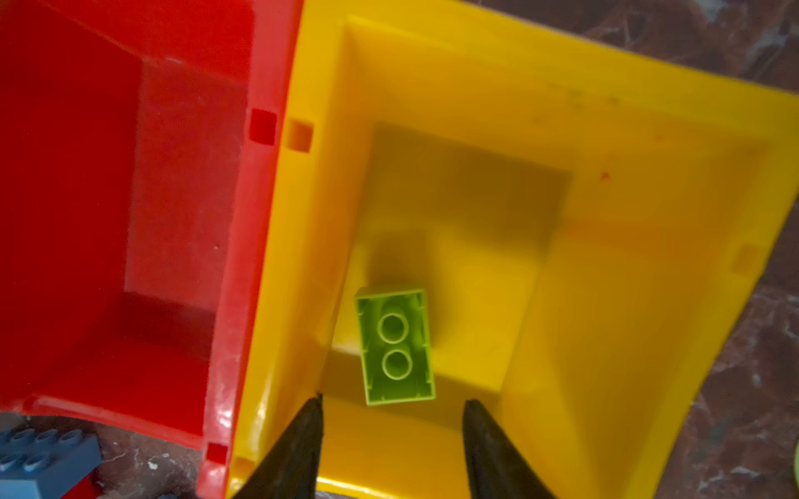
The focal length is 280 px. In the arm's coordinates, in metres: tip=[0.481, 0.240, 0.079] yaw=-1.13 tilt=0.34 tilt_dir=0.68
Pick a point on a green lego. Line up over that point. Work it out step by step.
Green lego: at (389, 309)
Spot straight below the gripper: (390, 368)
Gap right in the image ≈ 0.000 m
Gap up in the image ≈ 0.024 m
Image right, in the arm's axes = (cos(yaw), sin(yaw)) = (cos(-1.13), sin(-1.13)) = (0.427, -0.904)
Image up, in the arm's axes = (-sin(yaw), cos(yaw)) = (0.904, 0.427)
Move = gap right * image right + gap up * image up = 0.000 * (0.427, -0.904) + 0.024 * (0.904, 0.427) = (0.022, 0.010) m
Goal = tip + move = (0.481, 0.240) + (0.022, 0.010) = (0.503, 0.250) m
Length of the move = sqrt(0.022^2 + 0.010^2) = 0.024 m
Lined up to begin with (within 0.02 m)? 0.024 >= 0.02, so no
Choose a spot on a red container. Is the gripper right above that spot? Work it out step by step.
Red container: at (140, 137)
Spot straight below the gripper: (390, 368)
Gap right in the image ≈ -0.132 m
Gap up in the image ≈ 0.099 m
Image right, in the arm's axes = (cos(yaw), sin(yaw)) = (cos(-1.13), sin(-1.13)) = (0.427, -0.904)
Image up, in the arm's axes = (-sin(yaw), cos(yaw)) = (0.904, 0.427)
Move = gap right * image right + gap up * image up = -0.132 * (0.427, -0.904) + 0.099 * (0.904, 0.427) = (0.033, 0.162) m
Goal = tip + move = (0.481, 0.240) + (0.033, 0.162) = (0.514, 0.402) m
Length of the move = sqrt(0.033^2 + 0.162^2) = 0.165 m
Lined up (within 0.02 m)? 0.165 >= 0.02, so no
